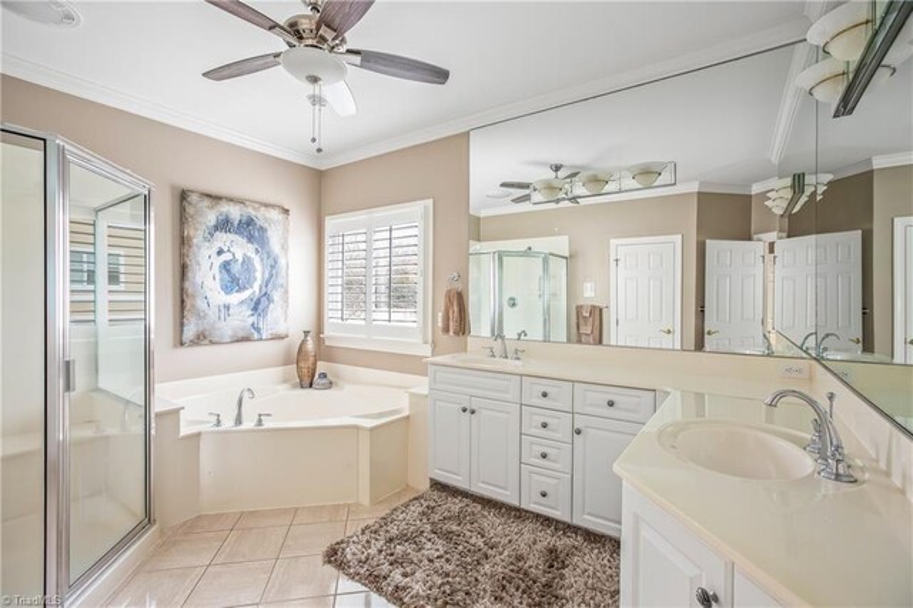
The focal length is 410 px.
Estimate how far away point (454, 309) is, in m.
3.054
